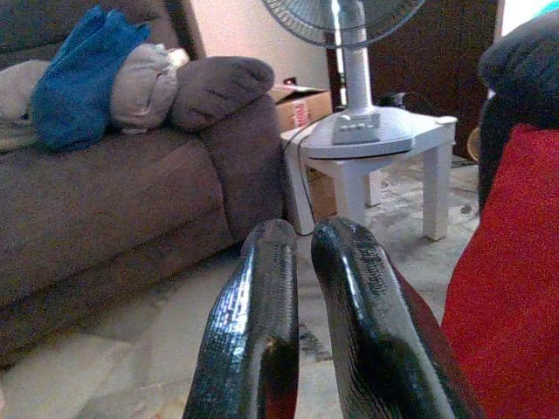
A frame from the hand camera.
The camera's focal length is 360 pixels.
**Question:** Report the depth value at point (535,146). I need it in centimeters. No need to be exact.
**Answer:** About 43 cm from the camera.

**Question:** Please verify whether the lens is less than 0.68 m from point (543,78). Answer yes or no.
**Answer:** yes

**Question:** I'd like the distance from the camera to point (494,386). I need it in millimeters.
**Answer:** It's roughly 359 mm from the lens.

